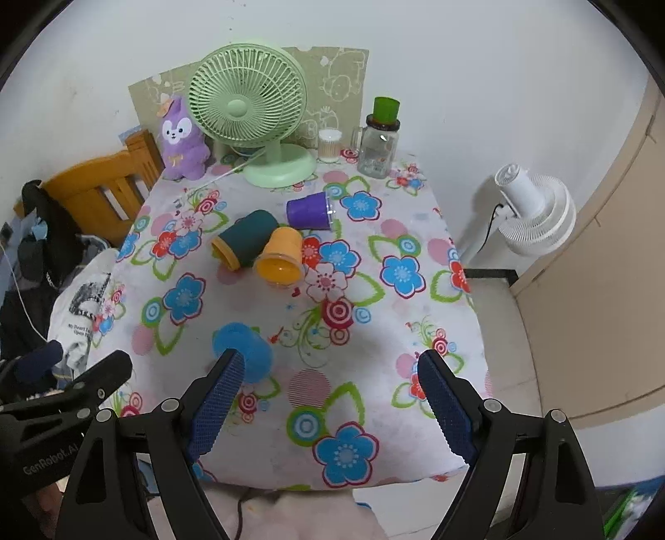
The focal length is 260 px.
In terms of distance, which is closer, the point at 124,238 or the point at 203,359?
the point at 203,359

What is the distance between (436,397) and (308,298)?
31.1 centimetres

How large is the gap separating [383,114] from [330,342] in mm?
437

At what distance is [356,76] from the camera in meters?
0.443

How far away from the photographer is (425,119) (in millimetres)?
538

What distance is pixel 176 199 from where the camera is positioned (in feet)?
1.655

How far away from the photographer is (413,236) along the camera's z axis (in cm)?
46.6

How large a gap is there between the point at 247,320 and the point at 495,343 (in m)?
1.279

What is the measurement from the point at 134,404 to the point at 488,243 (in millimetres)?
1362

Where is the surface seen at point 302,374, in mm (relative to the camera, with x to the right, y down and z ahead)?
(-39, 123, 334)

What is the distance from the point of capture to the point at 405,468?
0.881ft

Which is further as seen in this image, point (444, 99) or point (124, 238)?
point (124, 238)

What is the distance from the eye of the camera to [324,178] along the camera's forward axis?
1.777ft

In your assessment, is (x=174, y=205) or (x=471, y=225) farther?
(x=471, y=225)

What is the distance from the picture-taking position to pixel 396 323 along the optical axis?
0.376 meters

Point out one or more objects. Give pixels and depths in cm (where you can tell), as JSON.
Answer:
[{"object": "white fan", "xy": [532, 212], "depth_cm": 54.4}, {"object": "dark teal cup", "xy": [245, 243], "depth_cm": 38.5}, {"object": "purple cup", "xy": [310, 214], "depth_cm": 41.7}, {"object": "orange cup", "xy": [281, 260]}]

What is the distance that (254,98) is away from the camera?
304 mm

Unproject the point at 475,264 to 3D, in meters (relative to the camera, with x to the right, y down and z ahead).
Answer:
(0.764, -0.104, 1.199)
